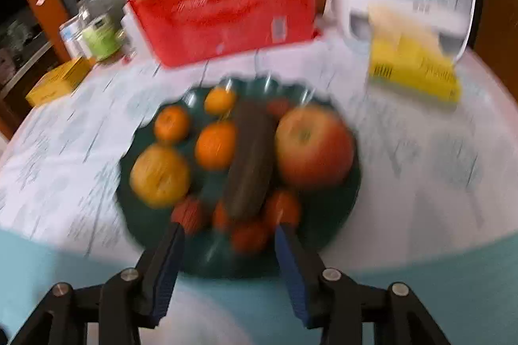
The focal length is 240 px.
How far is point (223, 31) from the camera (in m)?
0.332
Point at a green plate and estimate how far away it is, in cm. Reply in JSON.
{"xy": [209, 256], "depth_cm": 18.3}
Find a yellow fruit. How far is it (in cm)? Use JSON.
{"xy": [159, 177], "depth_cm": 19.8}
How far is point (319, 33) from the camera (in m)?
0.378
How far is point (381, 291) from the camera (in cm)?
6.8
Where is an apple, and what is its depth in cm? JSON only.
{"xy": [313, 140], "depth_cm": 17.1}
